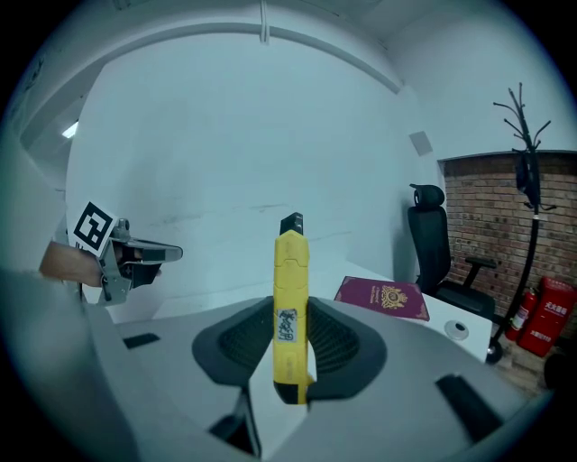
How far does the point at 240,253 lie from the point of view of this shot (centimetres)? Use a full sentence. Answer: The camera sees the point at 240,253 at a depth of 47.6 centimetres.
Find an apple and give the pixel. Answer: I can't tell, because I don't see any apple.
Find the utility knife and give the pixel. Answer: 290,311
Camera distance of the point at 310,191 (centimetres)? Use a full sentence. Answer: The camera is separated from the point at 310,191 by 54.8 centimetres.
